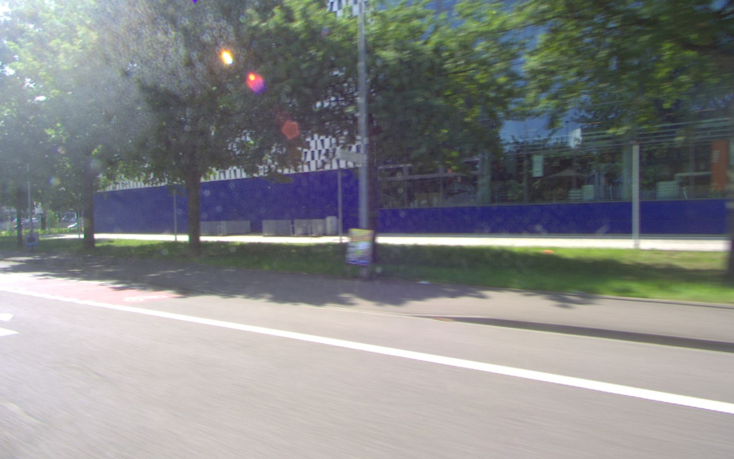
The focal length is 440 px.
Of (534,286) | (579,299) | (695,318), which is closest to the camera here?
(695,318)

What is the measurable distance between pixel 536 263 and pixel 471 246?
5286 millimetres

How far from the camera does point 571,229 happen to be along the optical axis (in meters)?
24.8

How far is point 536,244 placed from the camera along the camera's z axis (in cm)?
2055

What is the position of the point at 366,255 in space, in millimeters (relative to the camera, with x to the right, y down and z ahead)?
(-16, 614, 10966)

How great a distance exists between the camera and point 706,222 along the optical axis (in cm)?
2153

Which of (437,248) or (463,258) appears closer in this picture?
(463,258)

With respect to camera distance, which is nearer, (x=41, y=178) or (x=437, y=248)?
(x=437, y=248)

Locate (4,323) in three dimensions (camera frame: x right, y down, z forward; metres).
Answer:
(-5.96, 1.49, 7.14)

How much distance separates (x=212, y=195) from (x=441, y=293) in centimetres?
3623

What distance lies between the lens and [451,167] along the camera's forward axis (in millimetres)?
17428

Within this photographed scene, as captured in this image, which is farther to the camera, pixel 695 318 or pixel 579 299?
pixel 579 299

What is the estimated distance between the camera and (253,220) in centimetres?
3837

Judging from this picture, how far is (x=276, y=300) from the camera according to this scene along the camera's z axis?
9377 millimetres

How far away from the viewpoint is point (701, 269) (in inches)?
500

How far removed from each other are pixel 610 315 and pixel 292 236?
26.6 m

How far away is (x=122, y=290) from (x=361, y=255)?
6121 millimetres

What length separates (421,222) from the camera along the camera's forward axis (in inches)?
1171

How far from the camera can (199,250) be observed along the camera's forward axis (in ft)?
68.1

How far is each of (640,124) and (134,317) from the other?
13867 millimetres

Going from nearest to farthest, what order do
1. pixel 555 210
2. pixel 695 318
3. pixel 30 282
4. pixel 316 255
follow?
pixel 695 318
pixel 30 282
pixel 316 255
pixel 555 210

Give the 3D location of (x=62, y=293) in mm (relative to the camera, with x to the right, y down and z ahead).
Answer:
(-7410, 1496, 10571)

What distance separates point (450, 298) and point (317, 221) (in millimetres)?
22921
